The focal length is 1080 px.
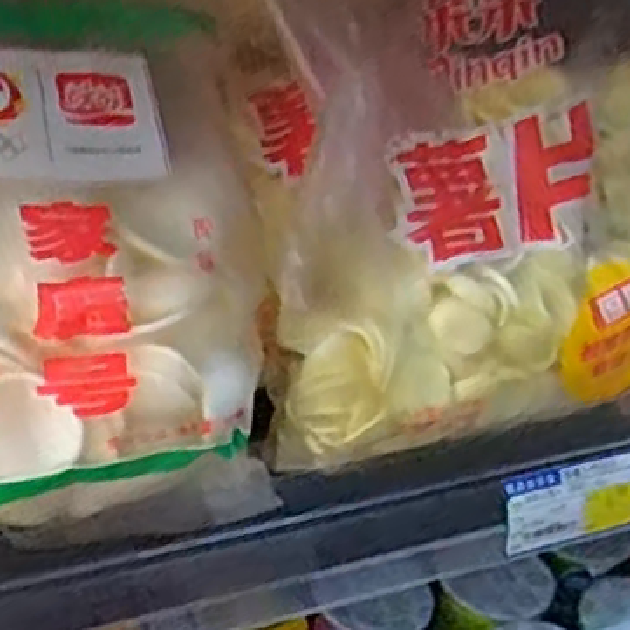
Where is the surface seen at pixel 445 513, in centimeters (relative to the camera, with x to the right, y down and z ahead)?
(5.9, 9.1, 49.1)

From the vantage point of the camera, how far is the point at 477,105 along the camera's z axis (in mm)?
451

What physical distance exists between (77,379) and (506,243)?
18.5cm

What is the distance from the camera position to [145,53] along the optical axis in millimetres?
404

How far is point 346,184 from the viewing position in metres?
0.40

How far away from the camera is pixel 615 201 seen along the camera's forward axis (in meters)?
0.48

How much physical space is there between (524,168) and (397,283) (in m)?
0.07

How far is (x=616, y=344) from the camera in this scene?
465mm

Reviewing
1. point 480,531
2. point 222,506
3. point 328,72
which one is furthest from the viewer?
point 480,531

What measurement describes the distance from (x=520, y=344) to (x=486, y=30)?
12.8 centimetres

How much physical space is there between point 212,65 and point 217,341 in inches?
4.38

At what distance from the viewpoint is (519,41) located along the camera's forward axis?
0.46 meters

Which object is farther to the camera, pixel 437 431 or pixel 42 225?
pixel 437 431

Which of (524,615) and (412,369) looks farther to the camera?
(524,615)

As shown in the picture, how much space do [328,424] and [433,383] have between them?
45 millimetres

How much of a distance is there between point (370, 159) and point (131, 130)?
0.299ft

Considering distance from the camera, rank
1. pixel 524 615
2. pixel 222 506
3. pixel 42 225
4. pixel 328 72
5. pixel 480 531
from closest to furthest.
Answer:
pixel 42 225 → pixel 328 72 → pixel 222 506 → pixel 480 531 → pixel 524 615

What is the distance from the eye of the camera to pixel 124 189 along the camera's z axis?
38.4 centimetres

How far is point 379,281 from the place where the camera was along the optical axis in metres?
0.42

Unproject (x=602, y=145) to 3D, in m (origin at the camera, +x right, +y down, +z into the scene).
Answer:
(0.121, -0.071, 0.475)

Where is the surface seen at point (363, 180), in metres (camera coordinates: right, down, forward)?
(0.018, -0.050, 0.412)

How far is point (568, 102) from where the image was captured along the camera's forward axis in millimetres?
452

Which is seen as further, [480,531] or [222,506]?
[480,531]
